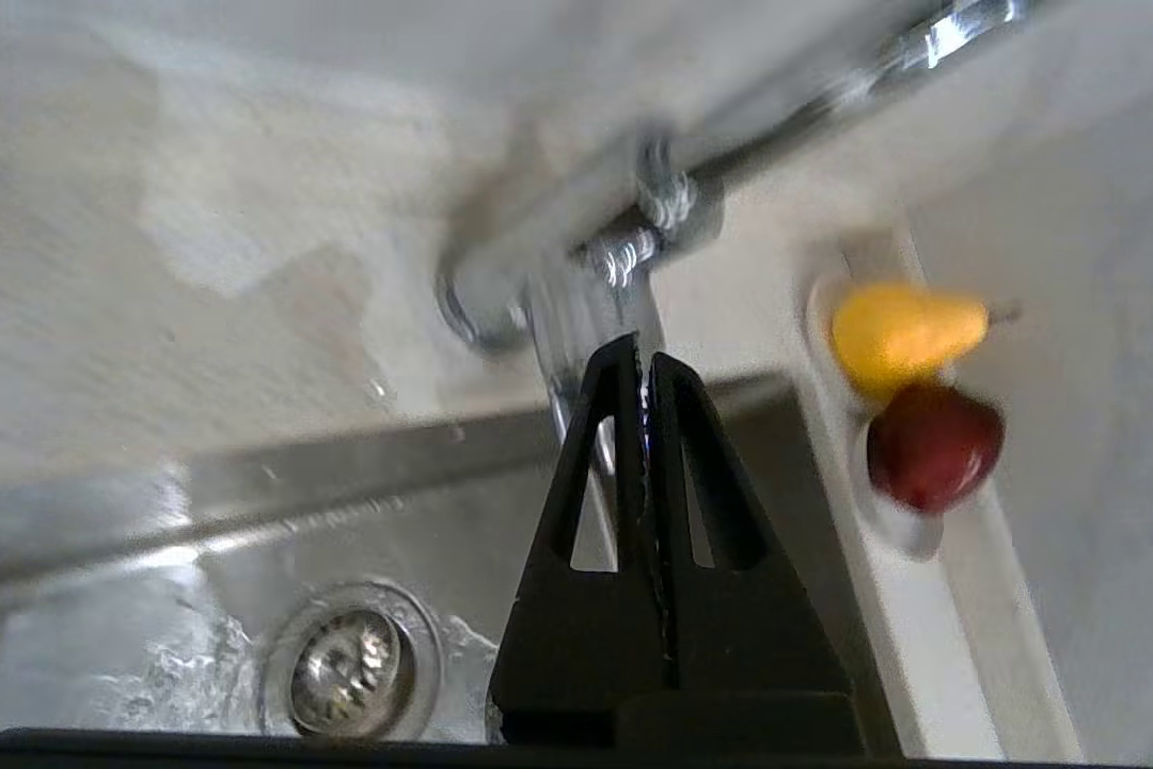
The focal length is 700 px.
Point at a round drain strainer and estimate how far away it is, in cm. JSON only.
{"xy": [351, 665], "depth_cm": 42.6}
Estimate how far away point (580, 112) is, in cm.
28.9
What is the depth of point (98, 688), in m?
0.345
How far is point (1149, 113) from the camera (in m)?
0.425
